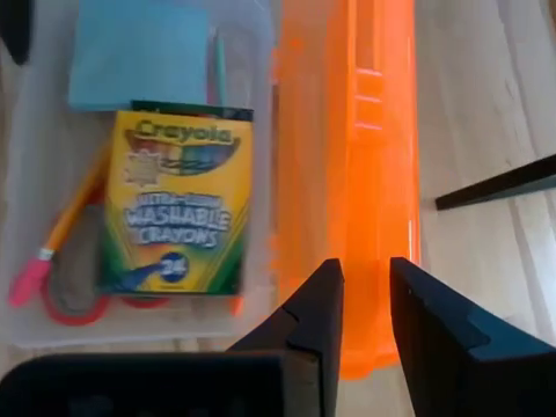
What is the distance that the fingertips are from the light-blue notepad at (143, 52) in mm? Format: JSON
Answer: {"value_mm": 184}
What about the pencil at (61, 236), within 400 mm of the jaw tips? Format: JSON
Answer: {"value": true}
